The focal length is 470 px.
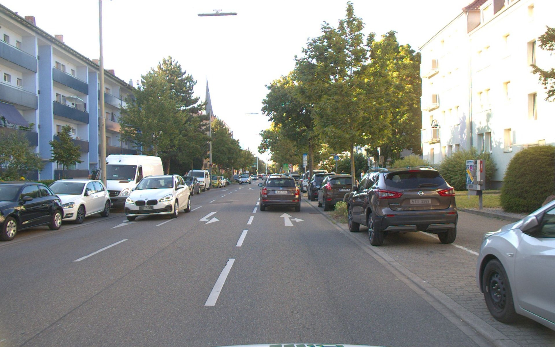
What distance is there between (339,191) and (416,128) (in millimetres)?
30511

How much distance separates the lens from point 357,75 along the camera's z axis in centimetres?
1735

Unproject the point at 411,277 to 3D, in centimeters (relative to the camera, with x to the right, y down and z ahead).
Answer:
(192, 152, 694)

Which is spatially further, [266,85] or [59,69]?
[59,69]

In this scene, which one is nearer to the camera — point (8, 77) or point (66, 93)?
point (8, 77)

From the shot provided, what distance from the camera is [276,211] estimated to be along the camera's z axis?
19.5 m

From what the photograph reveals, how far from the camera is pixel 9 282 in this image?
677 centimetres

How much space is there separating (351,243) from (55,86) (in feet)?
127

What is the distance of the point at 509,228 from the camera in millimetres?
4820

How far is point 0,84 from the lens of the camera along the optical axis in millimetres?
33542

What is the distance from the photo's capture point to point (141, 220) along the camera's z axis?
54.5 feet

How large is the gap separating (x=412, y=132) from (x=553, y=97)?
34.9m

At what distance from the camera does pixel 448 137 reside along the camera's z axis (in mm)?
37080

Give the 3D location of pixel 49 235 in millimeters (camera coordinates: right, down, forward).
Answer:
(-6416, 1710, 12901)

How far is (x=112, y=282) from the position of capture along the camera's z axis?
21.3ft

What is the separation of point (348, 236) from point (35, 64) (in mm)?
33546

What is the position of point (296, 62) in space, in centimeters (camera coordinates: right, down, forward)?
(50, -357, 1608)

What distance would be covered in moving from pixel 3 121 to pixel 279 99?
2002cm

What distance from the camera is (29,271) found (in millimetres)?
7629

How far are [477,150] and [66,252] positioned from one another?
29.5 m

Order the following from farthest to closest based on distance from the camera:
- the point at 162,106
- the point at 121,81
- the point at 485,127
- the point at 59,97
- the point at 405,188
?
the point at 121,81
the point at 59,97
the point at 485,127
the point at 162,106
the point at 405,188

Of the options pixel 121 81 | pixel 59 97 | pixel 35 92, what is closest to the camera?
pixel 35 92
